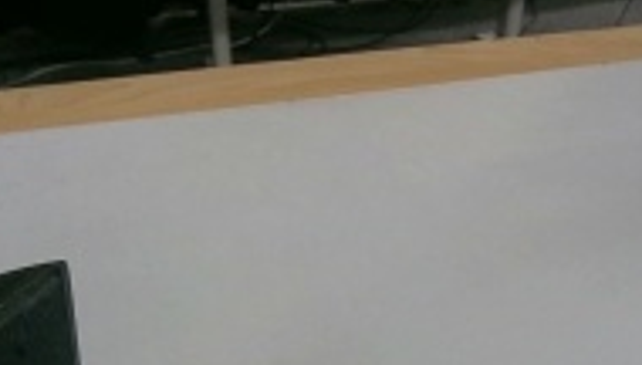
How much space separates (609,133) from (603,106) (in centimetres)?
3.1

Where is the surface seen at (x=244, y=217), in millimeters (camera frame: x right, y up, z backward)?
(-32, -16, -316)

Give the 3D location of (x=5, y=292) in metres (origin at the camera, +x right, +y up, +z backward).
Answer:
(-0.033, -0.012, -0.079)

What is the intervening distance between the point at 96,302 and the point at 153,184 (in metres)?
0.080

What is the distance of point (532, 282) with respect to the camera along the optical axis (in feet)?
0.913

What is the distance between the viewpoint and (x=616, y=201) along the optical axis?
1.065 ft

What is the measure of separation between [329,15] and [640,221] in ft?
6.491

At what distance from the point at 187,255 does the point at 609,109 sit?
0.814ft

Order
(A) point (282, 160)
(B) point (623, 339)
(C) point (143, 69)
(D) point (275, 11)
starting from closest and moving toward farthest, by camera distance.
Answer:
(B) point (623, 339), (A) point (282, 160), (C) point (143, 69), (D) point (275, 11)

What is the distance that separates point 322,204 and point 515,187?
8.9cm

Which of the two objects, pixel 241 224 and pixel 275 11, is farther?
pixel 275 11

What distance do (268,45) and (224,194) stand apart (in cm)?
174.8

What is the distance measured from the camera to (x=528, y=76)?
43.8 centimetres

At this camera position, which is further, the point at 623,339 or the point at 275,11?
the point at 275,11

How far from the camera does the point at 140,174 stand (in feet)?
1.132

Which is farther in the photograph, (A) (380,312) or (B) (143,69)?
(B) (143,69)

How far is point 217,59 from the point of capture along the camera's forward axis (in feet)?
5.784

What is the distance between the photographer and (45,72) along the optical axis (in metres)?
1.914

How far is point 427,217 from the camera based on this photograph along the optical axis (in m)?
0.315

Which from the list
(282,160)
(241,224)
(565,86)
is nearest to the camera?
(241,224)

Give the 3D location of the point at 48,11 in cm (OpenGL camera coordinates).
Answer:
(-62.7, 39.0, -180.1)

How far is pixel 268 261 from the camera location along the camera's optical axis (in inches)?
11.43

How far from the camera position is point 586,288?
274mm
